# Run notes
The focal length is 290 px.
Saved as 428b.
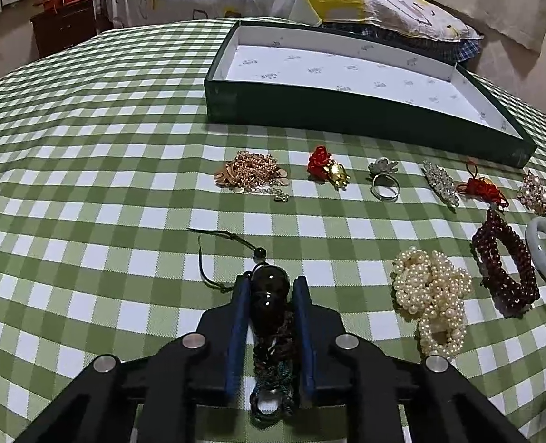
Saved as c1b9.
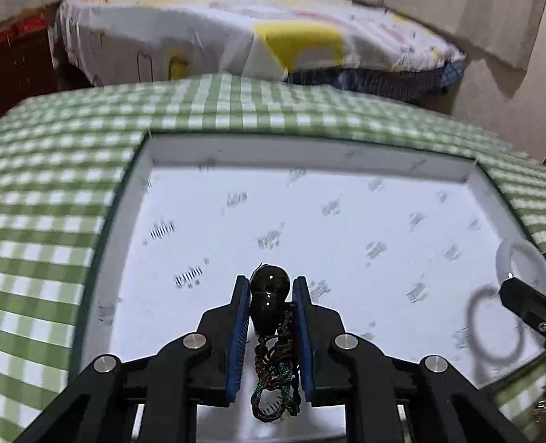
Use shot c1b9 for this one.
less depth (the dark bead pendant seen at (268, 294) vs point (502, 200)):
dark bead pendant seen at (268, 294)
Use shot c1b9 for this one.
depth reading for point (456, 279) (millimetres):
190
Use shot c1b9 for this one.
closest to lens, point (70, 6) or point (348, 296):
point (348, 296)
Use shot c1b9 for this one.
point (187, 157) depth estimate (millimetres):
232
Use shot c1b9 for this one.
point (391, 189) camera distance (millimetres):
250
